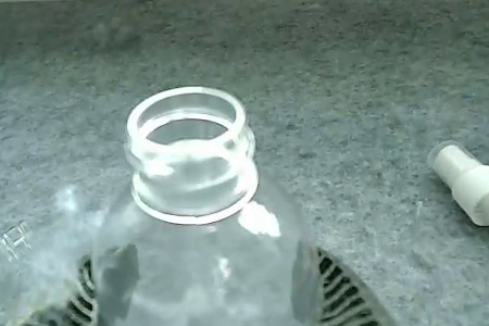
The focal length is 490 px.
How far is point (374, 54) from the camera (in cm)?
33.8
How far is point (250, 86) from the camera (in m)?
0.341
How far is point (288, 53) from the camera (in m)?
0.361
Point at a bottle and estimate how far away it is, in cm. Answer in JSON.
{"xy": [207, 271], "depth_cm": 9.5}
